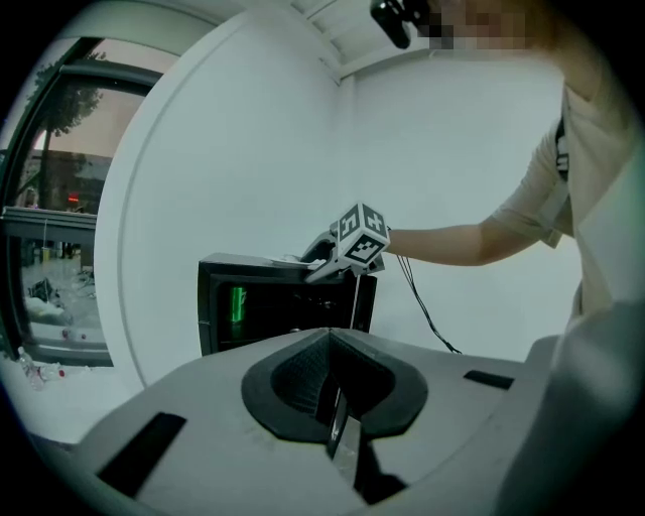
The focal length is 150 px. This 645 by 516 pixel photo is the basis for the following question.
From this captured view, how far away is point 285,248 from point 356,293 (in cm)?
47.0

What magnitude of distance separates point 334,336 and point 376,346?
32 millimetres

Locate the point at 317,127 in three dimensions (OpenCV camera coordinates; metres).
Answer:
(-0.049, -0.846, 0.818)

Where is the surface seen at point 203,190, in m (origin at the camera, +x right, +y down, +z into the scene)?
(-0.459, -0.246, 0.453)

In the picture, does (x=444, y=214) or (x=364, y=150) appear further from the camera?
(x=364, y=150)

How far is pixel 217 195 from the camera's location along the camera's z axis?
1.625 feet

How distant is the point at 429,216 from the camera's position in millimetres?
612

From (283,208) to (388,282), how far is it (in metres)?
0.630

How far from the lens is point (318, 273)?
309mm

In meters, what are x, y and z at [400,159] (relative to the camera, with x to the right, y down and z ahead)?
(0.407, -0.526, 0.694)

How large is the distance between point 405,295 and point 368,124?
3.545 feet

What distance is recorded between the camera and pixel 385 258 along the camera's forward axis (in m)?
0.719

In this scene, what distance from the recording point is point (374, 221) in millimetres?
236

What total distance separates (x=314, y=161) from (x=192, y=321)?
101.1 centimetres

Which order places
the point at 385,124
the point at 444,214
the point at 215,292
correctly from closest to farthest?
the point at 215,292 → the point at 444,214 → the point at 385,124

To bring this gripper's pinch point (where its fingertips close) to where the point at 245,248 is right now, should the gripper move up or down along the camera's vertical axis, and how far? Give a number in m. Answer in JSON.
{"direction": "up", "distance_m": 0.088}

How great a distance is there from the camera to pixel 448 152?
0.547m

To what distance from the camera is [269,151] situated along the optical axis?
2.050 feet

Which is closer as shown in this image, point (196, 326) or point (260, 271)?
point (260, 271)

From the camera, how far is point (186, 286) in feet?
1.432

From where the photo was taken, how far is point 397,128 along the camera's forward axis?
697 mm

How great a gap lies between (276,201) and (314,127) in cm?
60.1

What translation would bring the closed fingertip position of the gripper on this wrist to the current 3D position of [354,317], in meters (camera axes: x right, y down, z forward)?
(0.070, 0.114, 0.282)

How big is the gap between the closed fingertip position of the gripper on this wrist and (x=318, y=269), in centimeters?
20.4

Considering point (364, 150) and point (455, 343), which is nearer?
point (455, 343)

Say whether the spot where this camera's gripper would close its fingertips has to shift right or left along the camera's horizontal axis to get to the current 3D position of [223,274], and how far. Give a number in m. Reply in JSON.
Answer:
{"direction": "left", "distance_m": 0.187}

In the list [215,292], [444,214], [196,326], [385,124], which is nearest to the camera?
[215,292]
